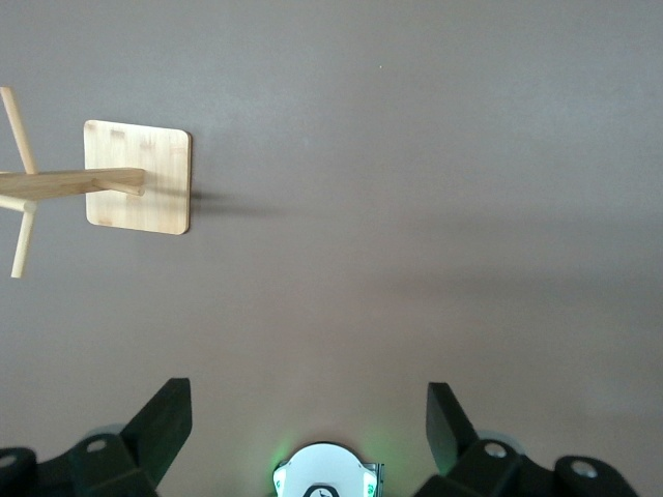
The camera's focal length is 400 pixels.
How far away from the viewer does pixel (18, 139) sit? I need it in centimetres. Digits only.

39.0

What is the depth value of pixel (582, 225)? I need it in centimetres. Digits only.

61.9

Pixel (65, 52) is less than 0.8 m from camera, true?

yes

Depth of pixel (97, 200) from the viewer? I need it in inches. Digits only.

24.6

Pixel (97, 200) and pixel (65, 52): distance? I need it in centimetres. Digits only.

21.8

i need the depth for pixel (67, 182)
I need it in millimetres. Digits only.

445

